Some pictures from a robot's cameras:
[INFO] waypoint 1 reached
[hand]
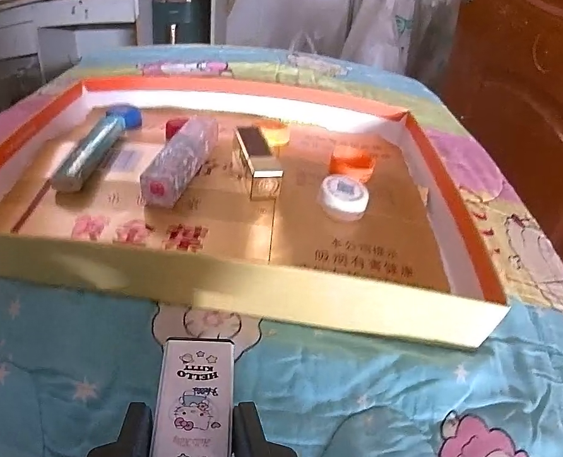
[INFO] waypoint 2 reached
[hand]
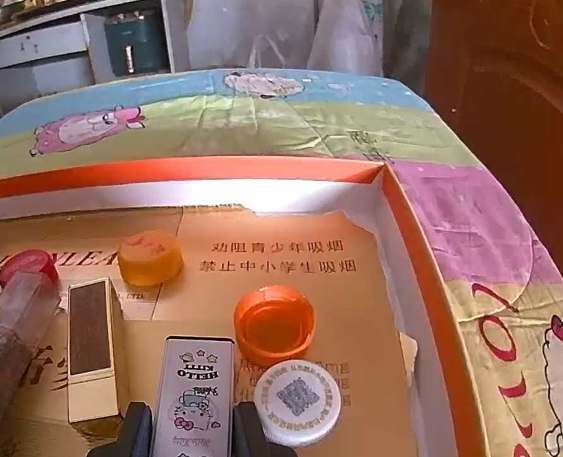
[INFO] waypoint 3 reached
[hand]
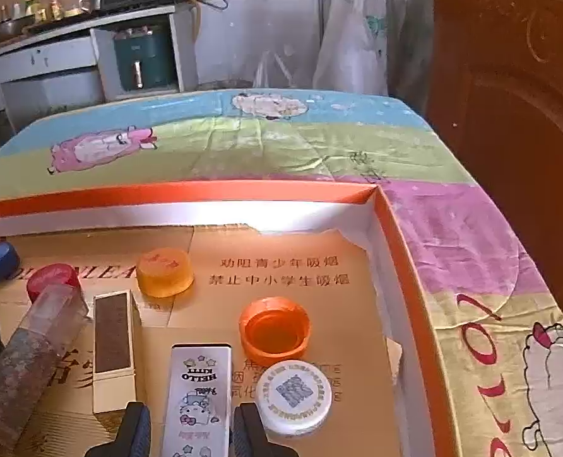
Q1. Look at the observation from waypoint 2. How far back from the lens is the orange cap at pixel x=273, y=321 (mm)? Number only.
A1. 142

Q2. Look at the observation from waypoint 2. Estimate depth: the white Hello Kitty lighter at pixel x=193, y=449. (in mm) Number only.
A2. 97

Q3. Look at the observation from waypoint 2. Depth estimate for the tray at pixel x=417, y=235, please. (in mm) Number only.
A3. 164

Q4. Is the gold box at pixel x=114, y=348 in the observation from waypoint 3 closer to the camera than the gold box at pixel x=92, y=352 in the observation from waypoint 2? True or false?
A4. false

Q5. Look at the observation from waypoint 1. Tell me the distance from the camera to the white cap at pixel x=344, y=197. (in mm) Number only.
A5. 224

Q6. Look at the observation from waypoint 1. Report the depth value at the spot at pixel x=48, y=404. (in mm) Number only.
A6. 117

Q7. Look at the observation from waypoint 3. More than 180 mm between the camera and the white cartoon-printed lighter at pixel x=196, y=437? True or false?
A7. false

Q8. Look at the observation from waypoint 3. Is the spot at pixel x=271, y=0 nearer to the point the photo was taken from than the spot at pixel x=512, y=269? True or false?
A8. false

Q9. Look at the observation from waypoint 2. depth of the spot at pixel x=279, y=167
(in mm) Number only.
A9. 205

